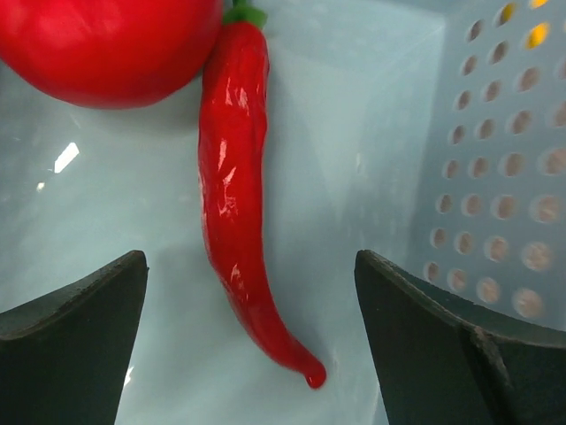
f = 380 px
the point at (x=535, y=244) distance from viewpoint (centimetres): 12.6
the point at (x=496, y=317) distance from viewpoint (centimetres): 8.6
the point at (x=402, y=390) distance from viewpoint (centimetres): 10.5
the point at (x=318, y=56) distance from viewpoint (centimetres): 17.6
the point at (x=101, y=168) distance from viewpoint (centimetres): 15.8
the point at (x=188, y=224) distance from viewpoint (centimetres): 16.7
